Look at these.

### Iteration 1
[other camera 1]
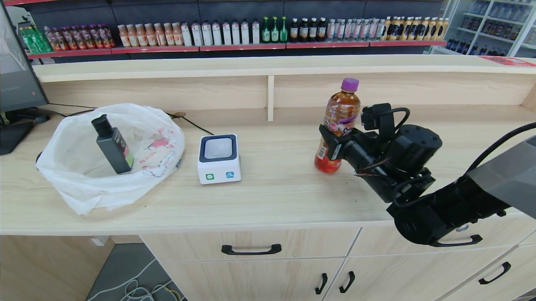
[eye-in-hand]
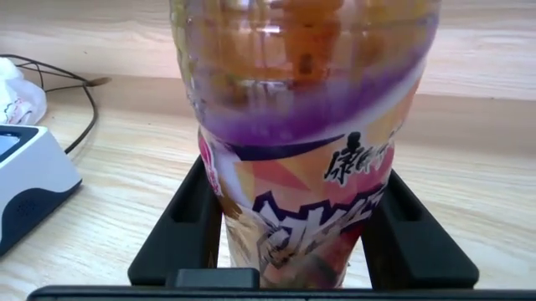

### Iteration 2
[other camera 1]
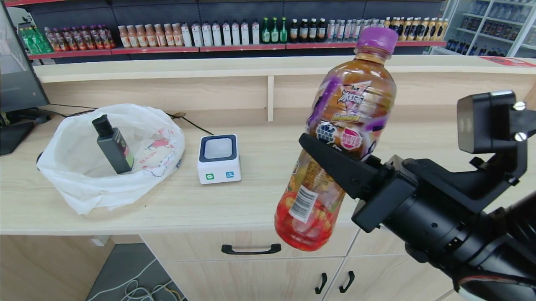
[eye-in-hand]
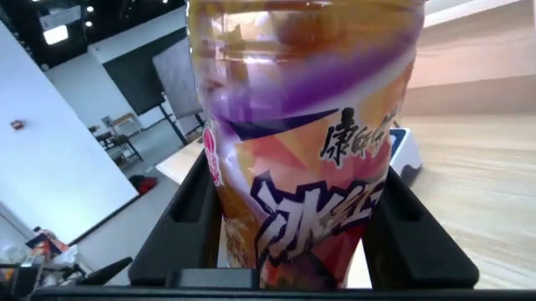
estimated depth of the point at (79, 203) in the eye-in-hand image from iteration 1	25.7 centimeters.
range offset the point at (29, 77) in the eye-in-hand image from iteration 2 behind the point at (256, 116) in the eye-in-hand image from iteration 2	219.9 centimeters.
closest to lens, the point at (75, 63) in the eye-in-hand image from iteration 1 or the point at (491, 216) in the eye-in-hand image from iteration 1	The point at (491, 216) in the eye-in-hand image from iteration 1.
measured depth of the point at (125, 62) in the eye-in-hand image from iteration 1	53.4 centimeters.
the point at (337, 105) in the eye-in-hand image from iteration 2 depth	6.1 centimeters.
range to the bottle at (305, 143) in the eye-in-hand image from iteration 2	6.5 centimeters.
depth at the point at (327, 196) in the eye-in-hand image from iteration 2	7.3 centimeters.
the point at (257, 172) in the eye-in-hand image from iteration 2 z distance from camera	7.1 centimeters.
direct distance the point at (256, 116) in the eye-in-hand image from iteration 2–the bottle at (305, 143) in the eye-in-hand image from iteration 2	1.3 centimeters.
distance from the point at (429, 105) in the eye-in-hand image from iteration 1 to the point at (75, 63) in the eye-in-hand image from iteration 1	67.0 centimeters.
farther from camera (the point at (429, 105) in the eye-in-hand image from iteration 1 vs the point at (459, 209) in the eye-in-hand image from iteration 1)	The point at (429, 105) in the eye-in-hand image from iteration 1.
